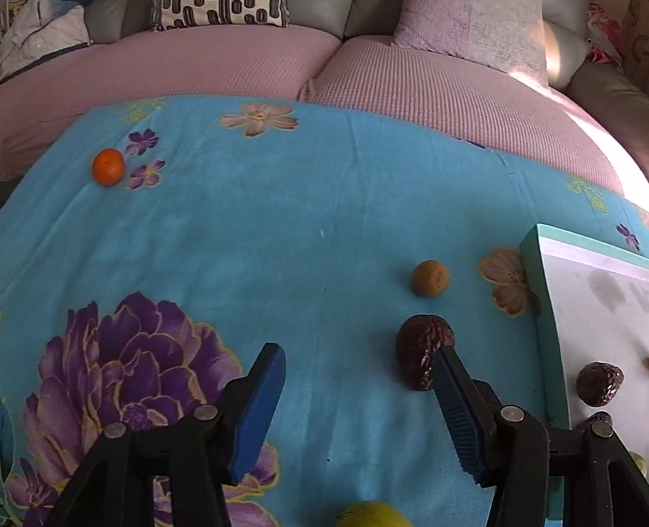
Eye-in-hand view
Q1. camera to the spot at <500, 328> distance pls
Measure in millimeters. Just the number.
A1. 205

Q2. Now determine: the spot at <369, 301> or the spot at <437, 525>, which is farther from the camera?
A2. spot at <369, 301>

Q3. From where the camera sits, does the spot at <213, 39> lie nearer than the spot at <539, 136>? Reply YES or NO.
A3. NO

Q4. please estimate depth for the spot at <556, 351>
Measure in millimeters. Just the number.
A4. 166

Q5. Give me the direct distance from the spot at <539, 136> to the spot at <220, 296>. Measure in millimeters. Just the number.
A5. 507

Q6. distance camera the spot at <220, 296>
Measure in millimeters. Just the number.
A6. 204

